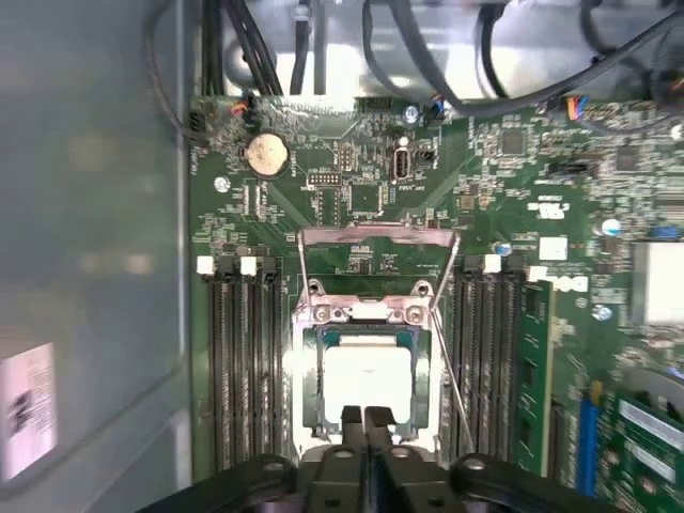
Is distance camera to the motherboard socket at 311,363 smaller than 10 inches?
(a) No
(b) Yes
b
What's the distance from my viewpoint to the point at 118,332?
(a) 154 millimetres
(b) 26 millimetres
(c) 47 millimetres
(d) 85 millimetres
a
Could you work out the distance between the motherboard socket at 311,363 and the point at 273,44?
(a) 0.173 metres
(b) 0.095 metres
a
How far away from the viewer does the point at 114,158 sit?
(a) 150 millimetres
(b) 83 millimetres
a
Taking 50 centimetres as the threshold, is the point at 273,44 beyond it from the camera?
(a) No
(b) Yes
a
